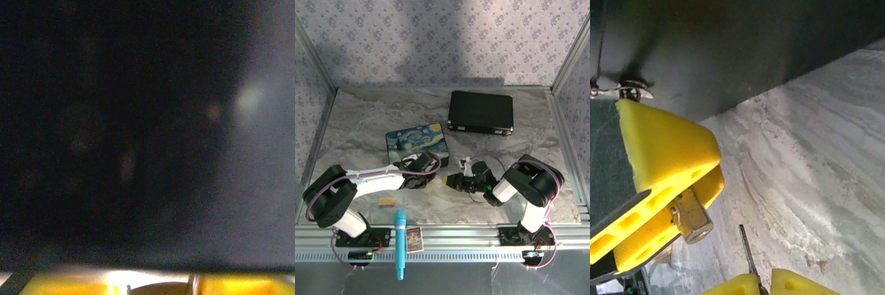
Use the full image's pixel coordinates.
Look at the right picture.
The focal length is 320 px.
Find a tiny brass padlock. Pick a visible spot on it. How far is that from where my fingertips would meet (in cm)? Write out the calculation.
Where the fingertips would meet: pixel (763, 289), depth ≈ 9.3 cm
Tiny brass padlock: pixel (691, 218), depth ≈ 12.0 cm
Forward = object depth − fingertip depth = 12.0 − 9.3 = 2.7 cm
Right of the fingertips ≈ -2.6 cm
Down from the fingertips ≈ -1.7 cm
Total distance = √(forward² + right² + down²) = √(2.7² + (-2.6)² + (-1.7)²) = 4.1 cm
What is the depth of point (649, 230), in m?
0.137
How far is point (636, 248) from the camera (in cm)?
13.6
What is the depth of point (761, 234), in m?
0.147
